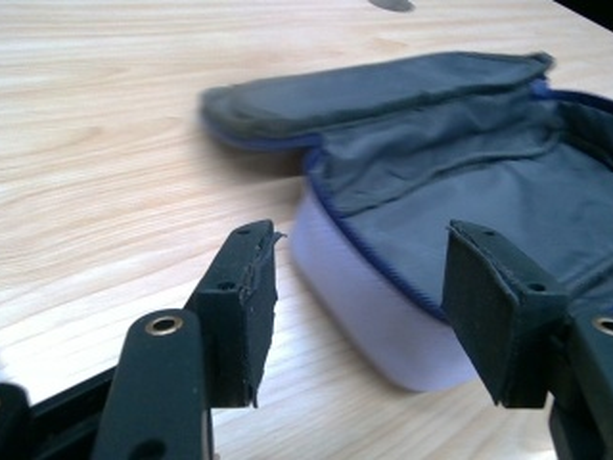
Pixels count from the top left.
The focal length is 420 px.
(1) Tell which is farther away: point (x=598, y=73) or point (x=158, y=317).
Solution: Point (x=598, y=73).
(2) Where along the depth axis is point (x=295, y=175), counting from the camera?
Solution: 22.8 cm.
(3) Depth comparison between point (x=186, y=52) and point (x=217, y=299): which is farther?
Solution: Point (x=186, y=52).
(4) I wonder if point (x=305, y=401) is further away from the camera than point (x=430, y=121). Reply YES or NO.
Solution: NO.
